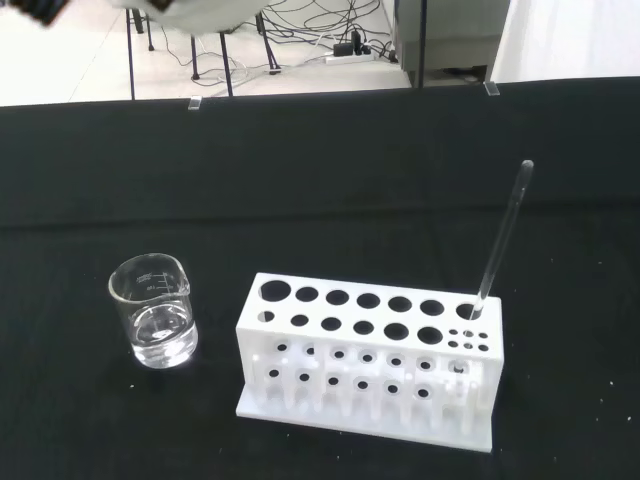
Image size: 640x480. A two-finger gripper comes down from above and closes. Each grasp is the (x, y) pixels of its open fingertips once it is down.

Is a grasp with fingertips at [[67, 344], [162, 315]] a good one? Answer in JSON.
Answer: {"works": false, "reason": "finger_hits_object"}

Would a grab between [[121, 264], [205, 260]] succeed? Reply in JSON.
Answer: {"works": false, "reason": "slips"}

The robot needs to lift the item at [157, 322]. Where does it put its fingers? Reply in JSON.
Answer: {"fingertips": [[104, 311], [197, 283]]}

